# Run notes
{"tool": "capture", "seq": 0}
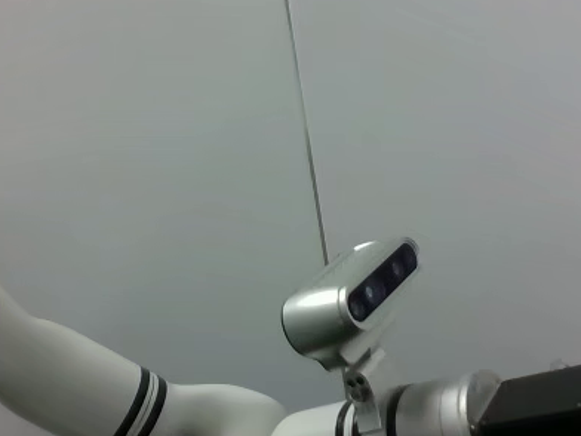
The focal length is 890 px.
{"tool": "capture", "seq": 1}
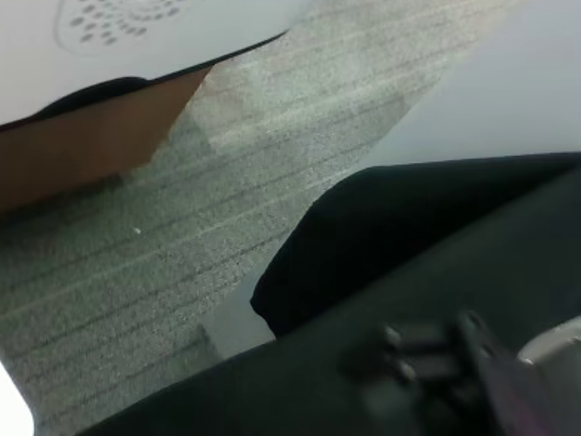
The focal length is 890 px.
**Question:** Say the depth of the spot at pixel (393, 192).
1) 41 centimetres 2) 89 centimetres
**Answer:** 2

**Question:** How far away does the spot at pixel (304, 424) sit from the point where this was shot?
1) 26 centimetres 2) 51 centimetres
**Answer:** 2

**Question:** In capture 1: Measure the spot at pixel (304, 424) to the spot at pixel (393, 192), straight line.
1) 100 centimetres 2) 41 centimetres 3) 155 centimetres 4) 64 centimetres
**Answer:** 2

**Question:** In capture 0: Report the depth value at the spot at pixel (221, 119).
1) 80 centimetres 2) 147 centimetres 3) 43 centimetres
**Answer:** 1

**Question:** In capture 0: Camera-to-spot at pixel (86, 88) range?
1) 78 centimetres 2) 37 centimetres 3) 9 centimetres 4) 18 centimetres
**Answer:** 1

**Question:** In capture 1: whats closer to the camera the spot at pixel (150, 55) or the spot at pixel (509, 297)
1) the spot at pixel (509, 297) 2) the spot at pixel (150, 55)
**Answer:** 2

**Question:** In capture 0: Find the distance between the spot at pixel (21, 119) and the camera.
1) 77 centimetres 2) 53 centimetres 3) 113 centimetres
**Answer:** 1

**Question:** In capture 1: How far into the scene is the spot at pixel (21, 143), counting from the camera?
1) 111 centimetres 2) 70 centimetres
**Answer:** 1

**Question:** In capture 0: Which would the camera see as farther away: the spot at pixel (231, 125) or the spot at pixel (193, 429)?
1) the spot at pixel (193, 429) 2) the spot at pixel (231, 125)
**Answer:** 2

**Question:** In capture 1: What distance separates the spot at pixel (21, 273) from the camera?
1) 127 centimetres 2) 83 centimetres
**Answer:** 1

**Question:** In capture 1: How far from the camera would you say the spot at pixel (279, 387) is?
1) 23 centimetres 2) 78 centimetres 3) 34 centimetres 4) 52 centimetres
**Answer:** 4

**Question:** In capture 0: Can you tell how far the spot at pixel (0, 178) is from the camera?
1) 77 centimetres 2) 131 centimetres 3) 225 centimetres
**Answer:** 1

